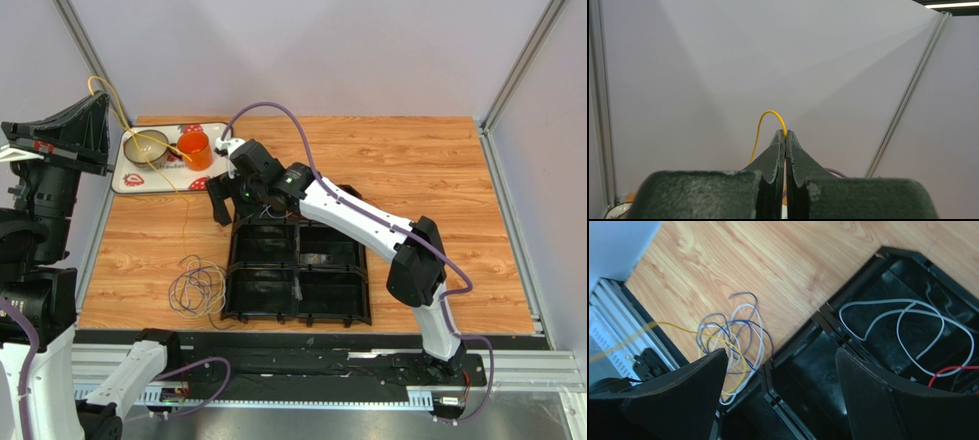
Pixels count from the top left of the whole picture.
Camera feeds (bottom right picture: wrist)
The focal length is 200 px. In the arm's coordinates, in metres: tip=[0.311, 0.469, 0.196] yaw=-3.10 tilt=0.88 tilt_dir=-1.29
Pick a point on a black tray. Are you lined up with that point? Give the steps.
Black tray: at (854, 280)
Spot straight below the gripper: (808, 338)
Error right in the picture ≈ 0.063 m
Error up in the picture ≈ 0.082 m
Picture right, in the arm's axes = (cos(yaw), sin(yaw)) = (cos(-3.10), sin(-3.10)) = (-0.999, -0.042)
Picture up, in the arm's axes = (-sin(yaw), cos(yaw)) = (0.042, -0.999)
Move = error right × picture right + error up × picture up = 0.063 × (-0.999, -0.042) + 0.082 × (0.042, -0.999) = (-0.059, -0.085) m
Target = tip + move = (0.311, 0.469) + (-0.059, -0.085) = (0.252, 0.384) m
Length of the move = √((-0.059)² + (-0.085)²) = 0.103 m
Lined up (within 0.02 m)? 0.103 ≥ 0.02, so no
